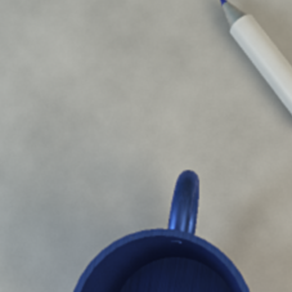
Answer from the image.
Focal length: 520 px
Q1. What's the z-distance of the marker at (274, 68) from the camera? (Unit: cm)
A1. 31.9 cm

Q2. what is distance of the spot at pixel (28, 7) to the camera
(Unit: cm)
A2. 37.5 cm

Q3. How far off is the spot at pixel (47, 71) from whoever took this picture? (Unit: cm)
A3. 35.7 cm

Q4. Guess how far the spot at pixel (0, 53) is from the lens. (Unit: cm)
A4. 36.6 cm

